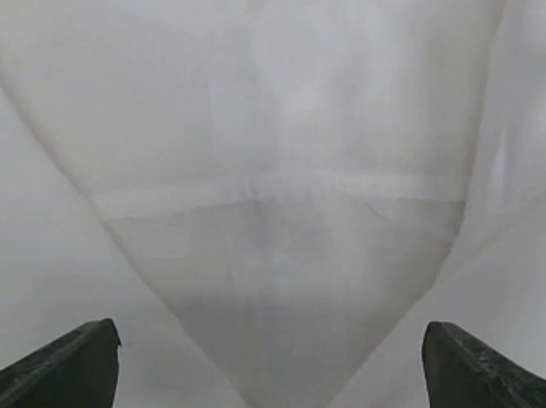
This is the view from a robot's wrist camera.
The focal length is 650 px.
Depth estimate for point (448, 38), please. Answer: It's about 20.0 centimeters away.
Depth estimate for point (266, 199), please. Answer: It's about 19.2 centimeters away.
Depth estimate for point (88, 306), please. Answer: It's about 18.8 centimeters away.
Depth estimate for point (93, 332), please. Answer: It's about 13.4 centimeters away.
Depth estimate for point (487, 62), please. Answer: It's about 20.1 centimeters away.
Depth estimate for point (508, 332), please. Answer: It's about 18.8 centimeters away.
